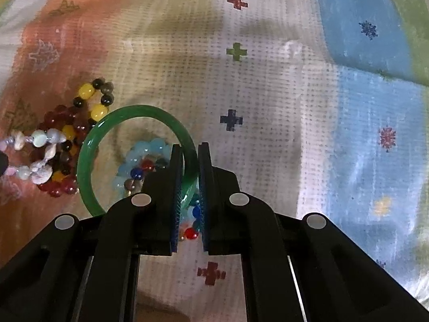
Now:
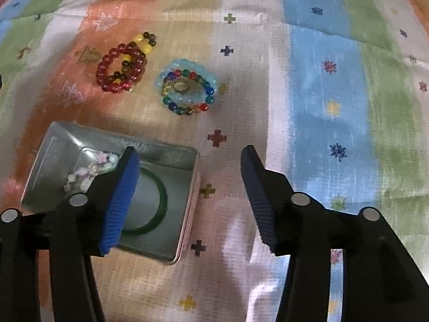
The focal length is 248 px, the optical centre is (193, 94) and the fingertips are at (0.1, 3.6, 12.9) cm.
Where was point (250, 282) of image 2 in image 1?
out of view
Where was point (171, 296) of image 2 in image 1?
out of view
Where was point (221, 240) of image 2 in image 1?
out of view
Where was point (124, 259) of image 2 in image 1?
out of view
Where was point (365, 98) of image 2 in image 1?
[421, 180]
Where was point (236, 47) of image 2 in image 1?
[248, 113]
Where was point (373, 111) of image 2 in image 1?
[427, 196]
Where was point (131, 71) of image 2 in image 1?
[74, 159]
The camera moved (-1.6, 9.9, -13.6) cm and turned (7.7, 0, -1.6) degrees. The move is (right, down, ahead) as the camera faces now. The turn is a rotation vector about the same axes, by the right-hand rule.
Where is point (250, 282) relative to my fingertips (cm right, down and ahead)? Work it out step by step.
Same point in image 1: out of view, so can't triangulate
Depth by eye ≈ 16.7 cm
Right of the camera ≈ 5.0 cm
Down from the camera ≈ 16.6 cm
Offset = (right, down, depth) - fingertips = (5.0, 16.6, 16.7) - (0.1, 3.6, 12.9) = (4.9, 13.0, 3.8) cm
Between the fingers? no
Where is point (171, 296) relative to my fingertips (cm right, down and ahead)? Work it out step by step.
Same point in image 1: out of view, so can't triangulate
Depth by eye ≈ 16.5 cm
Right of the camera ≈ -2.0 cm
Down from the camera ≈ 18.0 cm
Offset = (right, down, depth) - fingertips = (-2.0, 18.0, 16.5) - (0.1, 3.6, 12.9) = (-2.1, 14.4, 3.6) cm
Between the fingers? no
